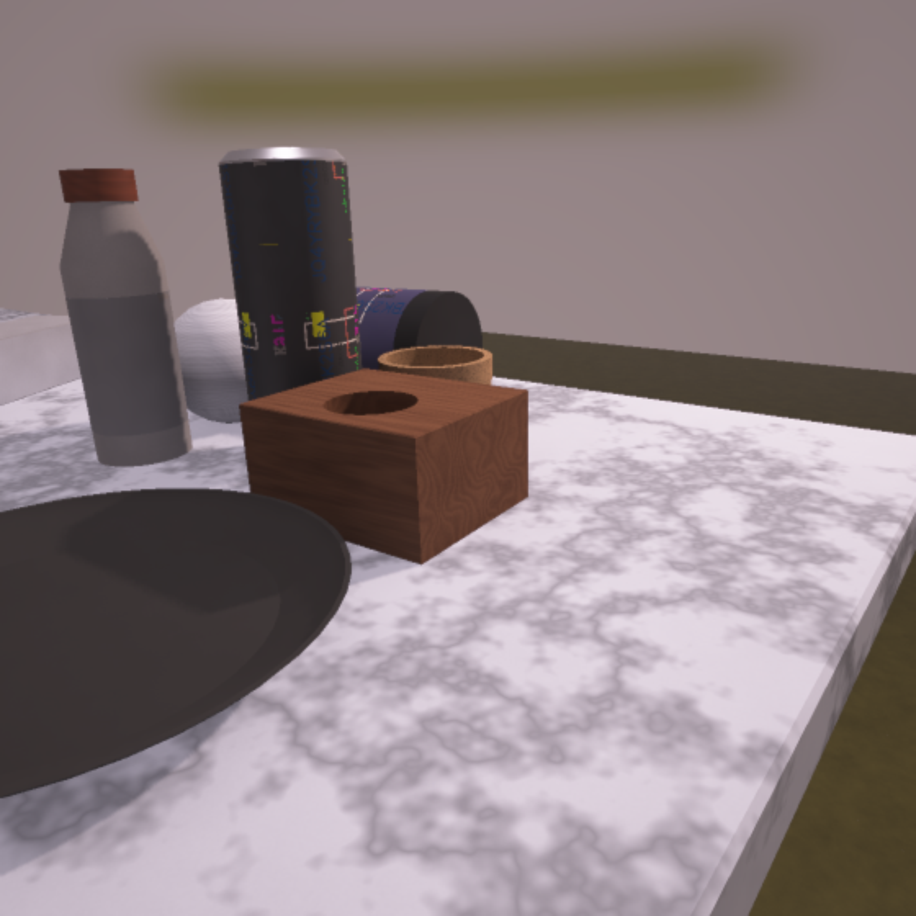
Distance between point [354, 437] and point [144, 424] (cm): 14.7 centimetres
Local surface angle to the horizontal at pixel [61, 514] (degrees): 33 deg
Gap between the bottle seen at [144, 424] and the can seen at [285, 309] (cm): 3.5 centimetres
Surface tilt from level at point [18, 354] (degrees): 90 deg
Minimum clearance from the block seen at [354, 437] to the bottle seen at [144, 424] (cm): 8.5 centimetres
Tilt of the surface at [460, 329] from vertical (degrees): 0 deg
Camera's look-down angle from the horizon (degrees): 19 deg
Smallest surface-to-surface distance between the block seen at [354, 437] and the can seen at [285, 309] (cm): 0.8 centimetres
